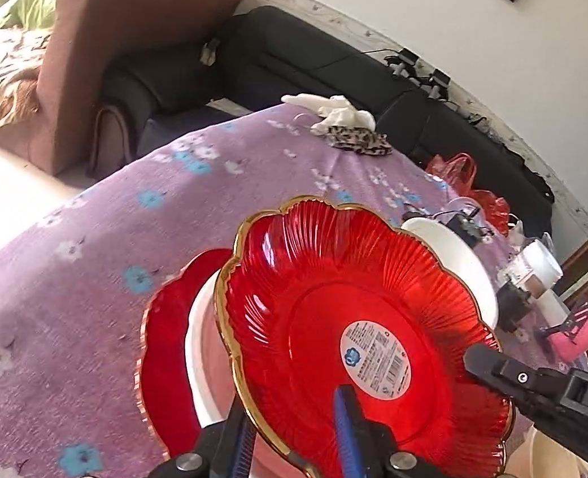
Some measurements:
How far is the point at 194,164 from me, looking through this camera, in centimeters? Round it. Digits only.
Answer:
35
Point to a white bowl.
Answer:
208,351
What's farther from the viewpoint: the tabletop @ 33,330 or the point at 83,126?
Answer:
point at 83,126
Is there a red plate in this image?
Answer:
yes
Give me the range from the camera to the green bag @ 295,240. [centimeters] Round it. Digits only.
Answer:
green bag not found
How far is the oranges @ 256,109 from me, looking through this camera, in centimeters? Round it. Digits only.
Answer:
no oranges in view
